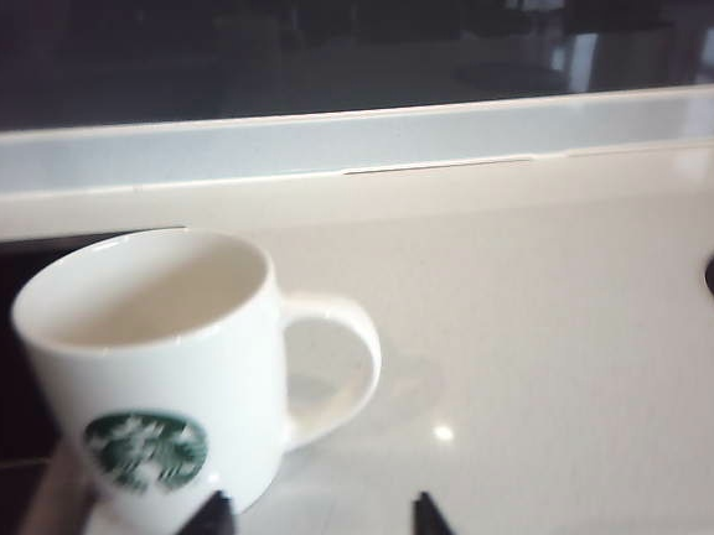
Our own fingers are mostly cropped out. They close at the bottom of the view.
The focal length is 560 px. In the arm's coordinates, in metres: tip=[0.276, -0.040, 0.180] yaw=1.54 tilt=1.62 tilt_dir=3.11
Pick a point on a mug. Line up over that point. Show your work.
Mug: pixel (161, 373)
Spot straight below the gripper: below the image
Error right in the image ≈ -0.057 m
Error up in the image ≈ 0.068 m
Image right, in the arm's axes = (cos(yaw), sin(yaw)) = (cos(1.54), sin(1.54)) = (0.031, 1.000)
Image up, in the arm's axes = (-sin(yaw), cos(yaw)) = (-1.000, 0.031)
Move = error right · image right + error up · image up = -0.057 · (0.031, 1.000) + 0.068 · (-1.000, 0.031) = (-0.070, -0.055) m
Target = tip + move = (0.276, -0.040) + (-0.070, -0.055) = (0.206, -0.095) m
Length of the move = √((-0.070)² + (-0.055)²) = 0.089 m
Already lined up (within 0.02 m)? 0.089 ≥ 0.02, so no
